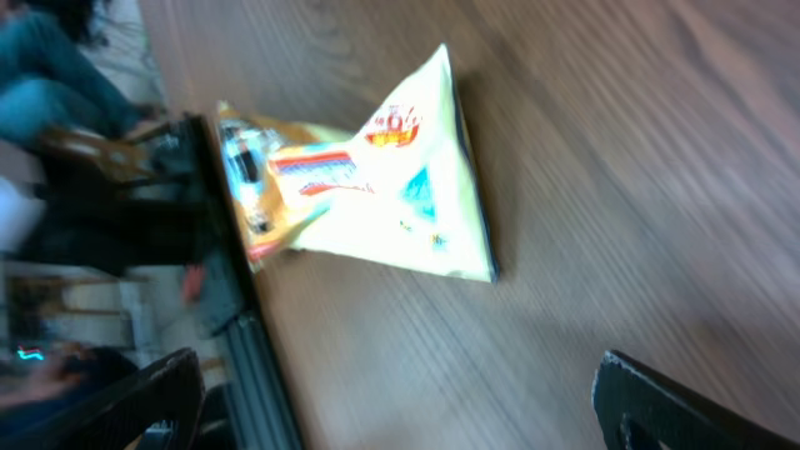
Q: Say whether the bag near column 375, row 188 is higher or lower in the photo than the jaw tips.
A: higher
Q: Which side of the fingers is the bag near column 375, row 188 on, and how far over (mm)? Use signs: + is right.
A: -15
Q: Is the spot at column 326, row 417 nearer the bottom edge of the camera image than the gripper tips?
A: yes
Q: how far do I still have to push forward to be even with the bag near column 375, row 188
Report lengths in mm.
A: 183
